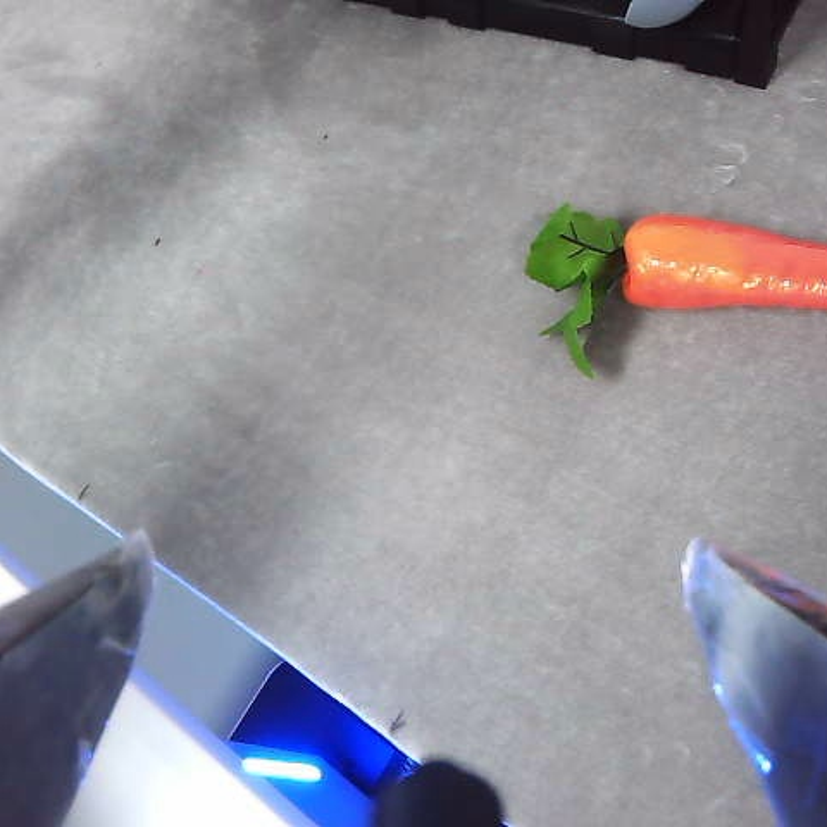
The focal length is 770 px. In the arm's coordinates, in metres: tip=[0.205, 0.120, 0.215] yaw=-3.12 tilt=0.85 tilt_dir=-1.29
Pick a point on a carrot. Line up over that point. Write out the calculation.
Carrot: at (793, 276)
Going straight down, the gripper lands at: (563, 688)
Error right in the image ~ 0.107 m
Error up in the image ~ 0.152 m
Image right, in the arm's axes = (cos(yaw), sin(yaw)) = (cos(-3.12), sin(-3.12)) = (-1.000, -0.022)
Image up, in the arm's axes = (-sin(yaw), cos(yaw)) = (0.022, -1.000)
Move = error right * image right + error up * image up = 0.107 * (-1.000, -0.022) + 0.152 * (0.022, -1.000) = (-0.104, -0.154) m
New position = tip + move = (0.205, 0.120) + (-0.104, -0.154) = (0.101, -0.034) m
Length of the move = sqrt((-0.104)**2 + (-0.154)**2) = 0.186 m
Lined up before moving (within 0.02 m)? 0.186 >= 0.02, so no
